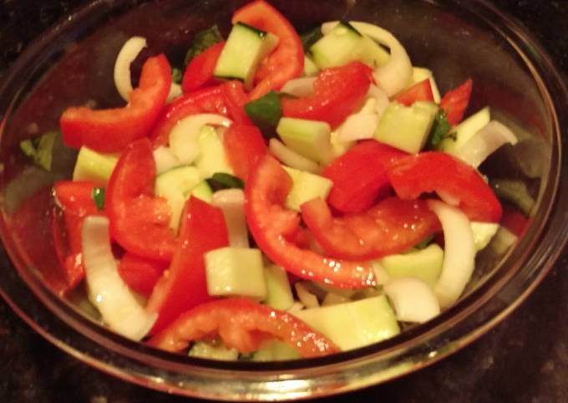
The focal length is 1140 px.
Input: The basil leaf at pixel (203,42) is less than 70 cm from camera, true? Return JSON.
Output: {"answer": true}
Input: In this picture, how far from the camera is the white onion slice at pixel (110,283) (centimeters)? Return JSON.
Output: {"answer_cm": 43.2}
Input: Identify whichever of the point at (53,181) and the red tomato wedge at pixel (242,329) lies farther from the camera. Return JSON.
Output: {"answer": "point at (53,181)"}
Input: From where the camera is, is the point at (88,166) the more distant one compared to the point at (62,313)? Return JSON.
Output: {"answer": true}
Input: Where along the depth axis is the green cucumber piece at pixel (353,322), counting from the camera (centimeters)? Return JSON.
Output: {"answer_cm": 40.9}
Input: The green herb leaf at pixel (266,113) is how far from the camera (centimeters)? Return JSON.
Output: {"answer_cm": 46.9}
